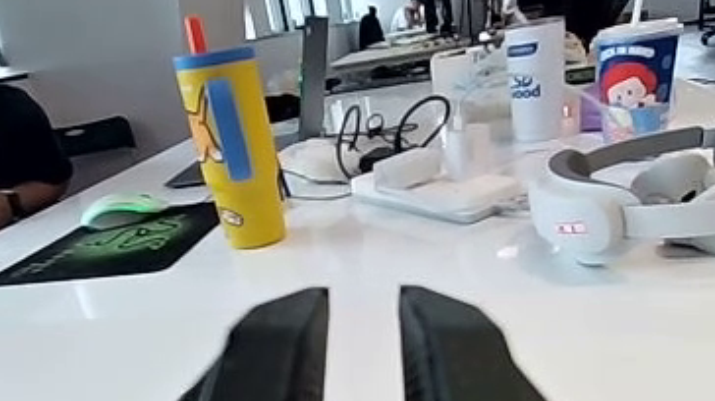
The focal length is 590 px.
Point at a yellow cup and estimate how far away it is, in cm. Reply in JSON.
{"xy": [222, 91], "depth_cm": 59.0}
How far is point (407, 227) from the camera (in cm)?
64.5
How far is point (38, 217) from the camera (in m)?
1.007
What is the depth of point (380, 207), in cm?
73.5
